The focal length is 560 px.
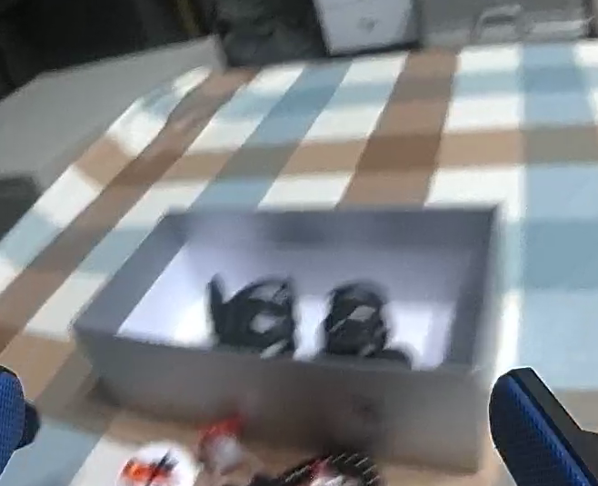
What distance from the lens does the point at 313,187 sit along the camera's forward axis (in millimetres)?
418

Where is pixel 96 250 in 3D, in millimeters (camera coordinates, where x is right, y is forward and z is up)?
(-160, 426, -7)

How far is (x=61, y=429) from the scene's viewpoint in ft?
0.90

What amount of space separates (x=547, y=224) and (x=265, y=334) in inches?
7.00

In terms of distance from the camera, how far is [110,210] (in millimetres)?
482

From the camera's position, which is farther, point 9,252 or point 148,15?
point 148,15

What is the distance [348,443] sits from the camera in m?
0.22

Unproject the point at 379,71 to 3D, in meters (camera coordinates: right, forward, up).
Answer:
(0.089, 0.586, 0.185)

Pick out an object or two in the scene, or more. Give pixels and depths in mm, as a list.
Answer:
- round white badge (155, 482): 233 mm
- grey open box (274, 387): 217 mm

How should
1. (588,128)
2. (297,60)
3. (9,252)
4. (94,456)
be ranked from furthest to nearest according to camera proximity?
(297,60)
(9,252)
(588,128)
(94,456)

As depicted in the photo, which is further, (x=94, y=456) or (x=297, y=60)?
(x=297, y=60)

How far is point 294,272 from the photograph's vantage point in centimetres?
30.2

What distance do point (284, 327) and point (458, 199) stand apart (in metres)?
0.16

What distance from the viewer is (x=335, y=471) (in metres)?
0.20

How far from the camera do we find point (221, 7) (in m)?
1.97

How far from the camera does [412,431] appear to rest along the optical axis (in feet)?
0.66

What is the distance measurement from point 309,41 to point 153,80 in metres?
1.40

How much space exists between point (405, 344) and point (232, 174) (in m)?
0.26
